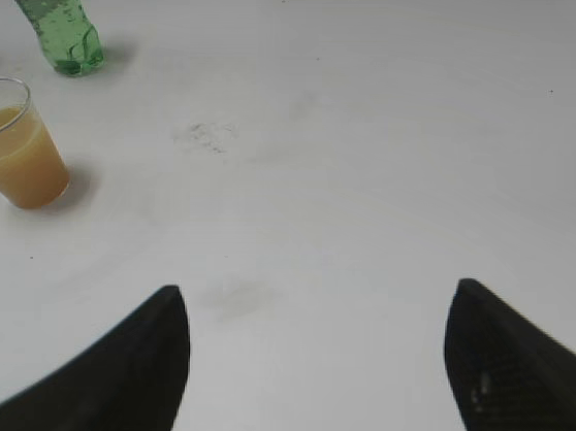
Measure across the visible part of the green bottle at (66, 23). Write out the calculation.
Physical size ≈ 5.3 cm
Opposite edges: (38, 38), (85, 14)
Size in pixels = √((85 − 38)² + (38 − 14)²) = 53 px
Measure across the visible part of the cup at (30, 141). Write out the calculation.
Physical size ≈ 9.4 cm
Opposite edges: (30, 98), (30, 208)
Size in pixels = 208 − 98 = 110 px
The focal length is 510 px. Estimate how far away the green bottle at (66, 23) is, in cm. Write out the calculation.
Distance from the camera = focal length × physical size / size in pixels = 510 × 5.3 / 53 = 51.0 cm
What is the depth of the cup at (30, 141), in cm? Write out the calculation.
Distance from the camera = focal length × physical size / size in pixels = 510 × 9.4 / 110 = 43.6 cm
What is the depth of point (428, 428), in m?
0.32
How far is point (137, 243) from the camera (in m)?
0.41
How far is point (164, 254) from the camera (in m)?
0.40
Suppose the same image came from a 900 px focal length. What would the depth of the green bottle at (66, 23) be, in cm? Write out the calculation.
Distance from the camera = focal length × physical size / size in pixels = 900 × 5.3 / 53 = 90.0 cm
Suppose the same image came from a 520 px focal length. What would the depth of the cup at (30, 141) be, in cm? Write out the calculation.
Distance from the camera = focal length × physical size / size in pixels = 520 × 9.4 / 110 = 44.4 cm
